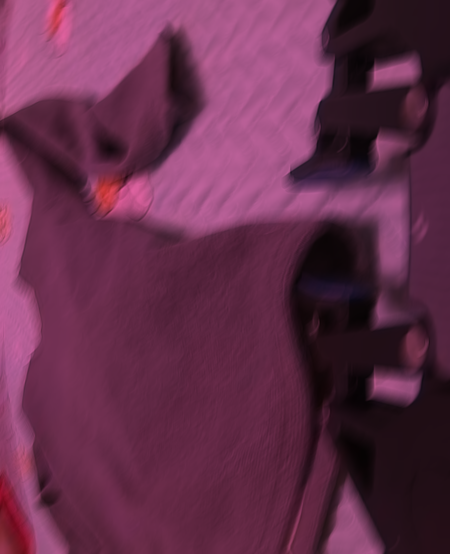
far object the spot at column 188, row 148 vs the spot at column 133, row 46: the spot at column 133, row 46
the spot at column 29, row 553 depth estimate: 1.04 m
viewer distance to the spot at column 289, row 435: 0.16 m
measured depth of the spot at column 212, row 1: 0.21 m
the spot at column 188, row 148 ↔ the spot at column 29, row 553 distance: 1.47 m
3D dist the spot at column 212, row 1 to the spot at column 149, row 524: 0.39 m
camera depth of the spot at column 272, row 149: 0.19 m
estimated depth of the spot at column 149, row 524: 0.29 m
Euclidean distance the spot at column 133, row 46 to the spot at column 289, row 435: 0.31 m
